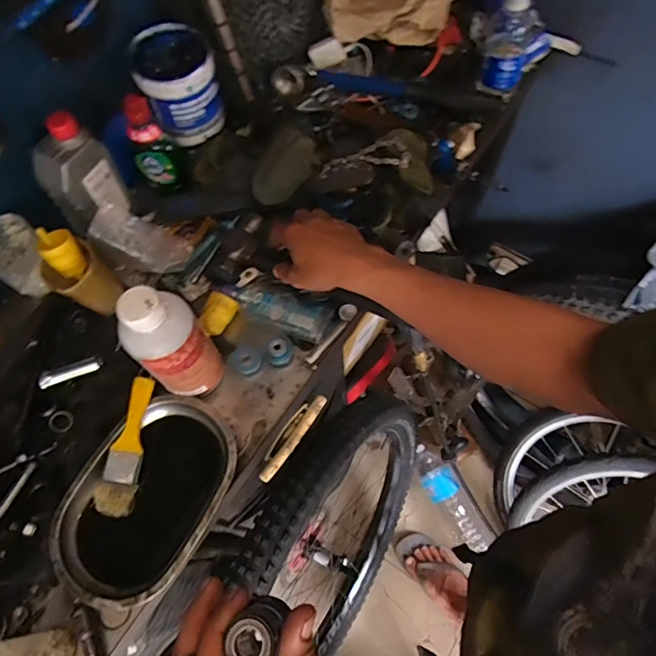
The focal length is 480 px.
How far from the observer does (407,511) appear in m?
1.321

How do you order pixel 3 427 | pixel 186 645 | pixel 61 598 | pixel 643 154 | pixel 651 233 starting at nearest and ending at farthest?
1. pixel 186 645
2. pixel 61 598
3. pixel 3 427
4. pixel 643 154
5. pixel 651 233

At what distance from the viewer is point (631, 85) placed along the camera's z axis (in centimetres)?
83.7

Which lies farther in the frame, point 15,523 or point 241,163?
point 241,163

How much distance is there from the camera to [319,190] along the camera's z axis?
0.691 meters

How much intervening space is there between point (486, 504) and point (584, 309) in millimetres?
606

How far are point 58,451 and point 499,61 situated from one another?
801mm

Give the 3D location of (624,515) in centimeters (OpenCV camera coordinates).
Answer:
(21.9, 13.8, 35.6)

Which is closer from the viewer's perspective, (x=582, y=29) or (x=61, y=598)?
(x=61, y=598)

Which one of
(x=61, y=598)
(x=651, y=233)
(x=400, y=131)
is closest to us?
(x=61, y=598)

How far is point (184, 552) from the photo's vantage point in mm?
499

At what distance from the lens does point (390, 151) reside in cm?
65.9

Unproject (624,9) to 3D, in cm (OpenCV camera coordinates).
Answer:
(44.9, -48.2, 73.2)

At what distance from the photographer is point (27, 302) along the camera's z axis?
2.169ft

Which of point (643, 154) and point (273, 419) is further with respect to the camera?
point (643, 154)

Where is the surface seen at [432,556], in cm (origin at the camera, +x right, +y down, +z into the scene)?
(27.5, 59.7, 126.5)

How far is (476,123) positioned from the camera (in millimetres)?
733

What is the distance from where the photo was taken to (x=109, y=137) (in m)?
0.670

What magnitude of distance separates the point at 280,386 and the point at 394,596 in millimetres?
932

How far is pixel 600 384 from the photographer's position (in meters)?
0.347

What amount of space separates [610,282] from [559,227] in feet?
0.675

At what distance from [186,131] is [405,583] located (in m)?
1.178

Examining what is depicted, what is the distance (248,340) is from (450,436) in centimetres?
84.6
